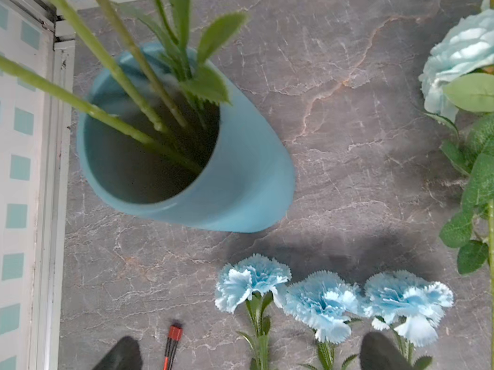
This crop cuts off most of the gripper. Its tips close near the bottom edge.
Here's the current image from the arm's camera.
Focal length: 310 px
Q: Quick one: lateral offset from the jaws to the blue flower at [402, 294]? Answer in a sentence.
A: The lateral offset of the blue flower at [402, 294] from the gripper fingertips is 0.127 m right.
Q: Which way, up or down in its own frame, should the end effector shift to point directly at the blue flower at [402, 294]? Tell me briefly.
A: You'd move down.
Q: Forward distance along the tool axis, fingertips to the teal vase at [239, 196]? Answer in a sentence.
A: Along the gripper's pointing direction, the teal vase at [239, 196] lies ahead of the fingertips by 0.082 m.
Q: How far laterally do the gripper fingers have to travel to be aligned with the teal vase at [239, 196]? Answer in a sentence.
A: The side offset from the fingertips to the teal vase at [239, 196] works out to 0.005 m left.
